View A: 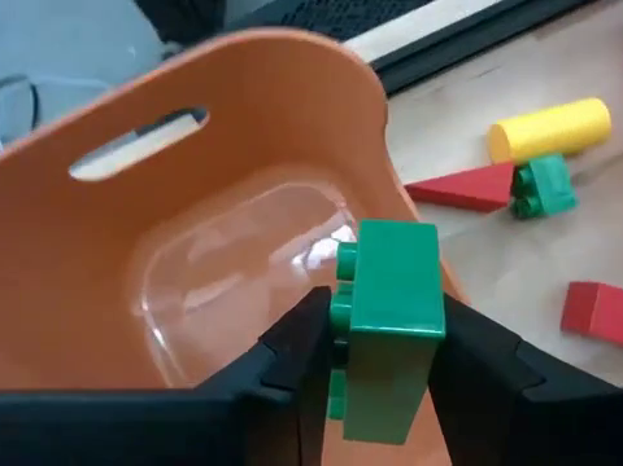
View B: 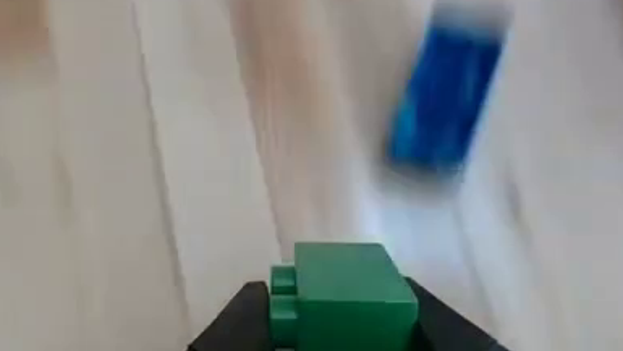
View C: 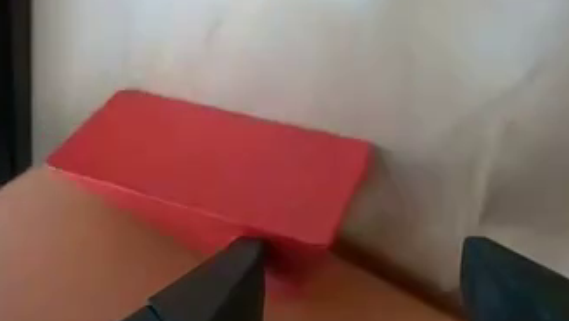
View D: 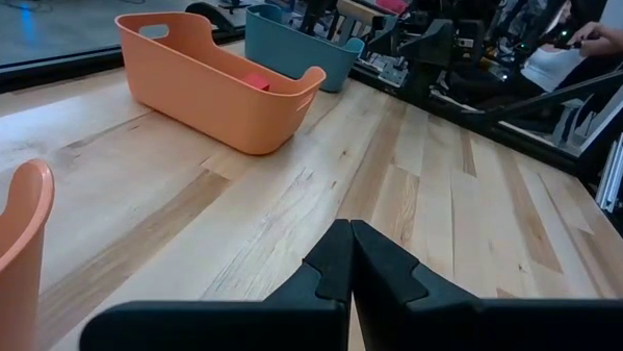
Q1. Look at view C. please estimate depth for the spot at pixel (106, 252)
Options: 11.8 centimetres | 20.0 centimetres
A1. 11.8 centimetres

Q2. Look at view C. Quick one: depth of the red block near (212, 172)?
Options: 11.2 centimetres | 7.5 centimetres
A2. 11.2 centimetres

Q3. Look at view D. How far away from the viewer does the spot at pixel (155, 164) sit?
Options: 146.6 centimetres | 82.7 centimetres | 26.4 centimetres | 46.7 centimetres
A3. 26.4 centimetres

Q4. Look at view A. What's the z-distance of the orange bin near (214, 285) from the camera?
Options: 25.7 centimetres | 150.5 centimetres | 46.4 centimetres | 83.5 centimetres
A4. 25.7 centimetres

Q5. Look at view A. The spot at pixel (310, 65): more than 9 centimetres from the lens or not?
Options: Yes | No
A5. Yes

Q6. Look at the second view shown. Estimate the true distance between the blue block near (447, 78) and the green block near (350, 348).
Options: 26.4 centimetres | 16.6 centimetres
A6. 16.6 centimetres

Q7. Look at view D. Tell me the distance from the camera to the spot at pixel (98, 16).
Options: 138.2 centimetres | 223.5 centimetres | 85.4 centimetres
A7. 223.5 centimetres

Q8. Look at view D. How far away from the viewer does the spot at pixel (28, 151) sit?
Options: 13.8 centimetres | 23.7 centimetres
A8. 23.7 centimetres

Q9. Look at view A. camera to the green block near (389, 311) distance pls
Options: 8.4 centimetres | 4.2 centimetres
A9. 8.4 centimetres

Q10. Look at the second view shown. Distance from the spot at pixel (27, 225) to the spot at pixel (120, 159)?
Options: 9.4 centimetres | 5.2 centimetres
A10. 5.2 centimetres

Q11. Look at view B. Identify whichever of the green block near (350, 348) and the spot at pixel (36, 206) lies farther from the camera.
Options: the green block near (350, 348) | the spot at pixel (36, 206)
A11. the spot at pixel (36, 206)

